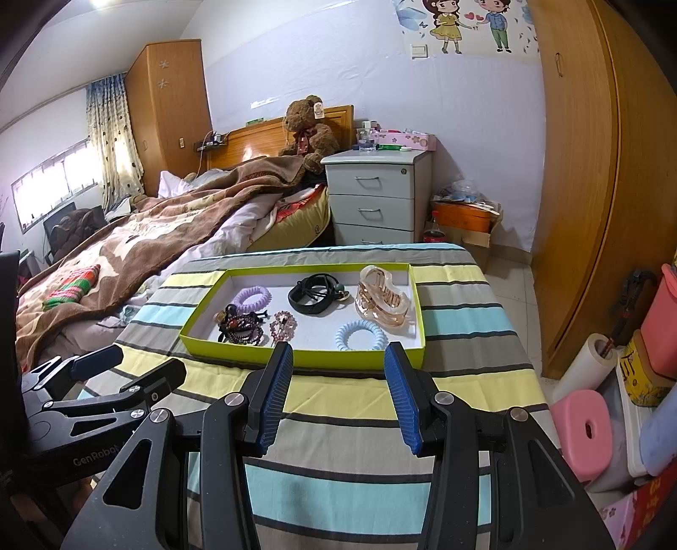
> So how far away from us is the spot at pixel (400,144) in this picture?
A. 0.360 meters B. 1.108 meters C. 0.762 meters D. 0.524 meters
B
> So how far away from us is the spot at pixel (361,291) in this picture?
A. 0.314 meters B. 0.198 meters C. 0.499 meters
A
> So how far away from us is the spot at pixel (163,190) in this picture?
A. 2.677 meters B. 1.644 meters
B
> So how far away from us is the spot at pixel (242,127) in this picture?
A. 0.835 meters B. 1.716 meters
B
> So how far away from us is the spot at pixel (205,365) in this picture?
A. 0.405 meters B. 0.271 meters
B
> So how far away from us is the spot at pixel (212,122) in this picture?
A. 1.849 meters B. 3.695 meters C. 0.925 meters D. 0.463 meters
A
